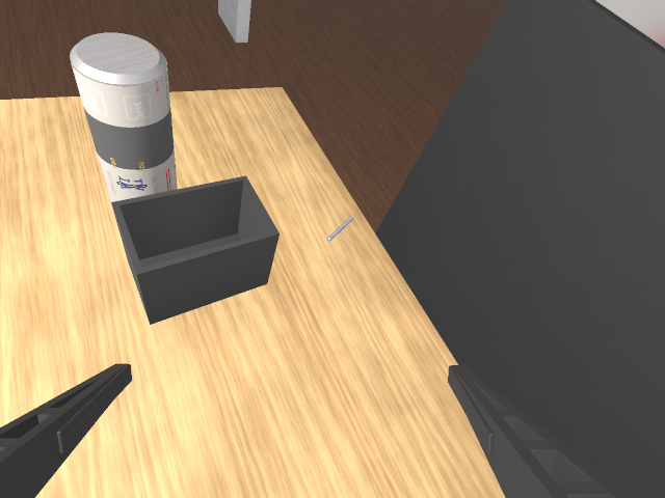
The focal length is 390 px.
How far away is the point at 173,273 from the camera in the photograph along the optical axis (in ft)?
0.796

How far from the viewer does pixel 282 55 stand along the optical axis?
2.028 m

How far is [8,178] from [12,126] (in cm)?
6.6

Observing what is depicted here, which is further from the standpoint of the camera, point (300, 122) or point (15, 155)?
point (300, 122)

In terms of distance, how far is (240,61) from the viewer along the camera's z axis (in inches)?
74.64

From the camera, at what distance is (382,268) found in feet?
1.196

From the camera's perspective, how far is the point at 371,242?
1.245 feet

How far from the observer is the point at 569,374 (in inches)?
24.15

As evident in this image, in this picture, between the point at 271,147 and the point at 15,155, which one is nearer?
the point at 15,155

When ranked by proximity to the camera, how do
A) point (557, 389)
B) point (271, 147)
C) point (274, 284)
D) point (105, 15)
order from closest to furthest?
point (274, 284) < point (271, 147) < point (557, 389) < point (105, 15)

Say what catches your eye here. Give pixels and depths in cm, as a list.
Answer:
- can (127, 112): 24.0 cm
- bin (192, 231): 30.8 cm

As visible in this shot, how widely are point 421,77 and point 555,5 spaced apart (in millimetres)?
1921

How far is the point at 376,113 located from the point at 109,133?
182.8 centimetres

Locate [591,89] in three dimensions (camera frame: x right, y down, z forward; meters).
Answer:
(0.330, -0.203, 0.495)

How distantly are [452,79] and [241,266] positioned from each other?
8.124 feet

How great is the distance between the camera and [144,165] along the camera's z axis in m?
0.278

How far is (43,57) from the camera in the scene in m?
1.554

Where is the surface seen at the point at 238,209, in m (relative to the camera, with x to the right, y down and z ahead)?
(-0.076, -0.032, 0.314)
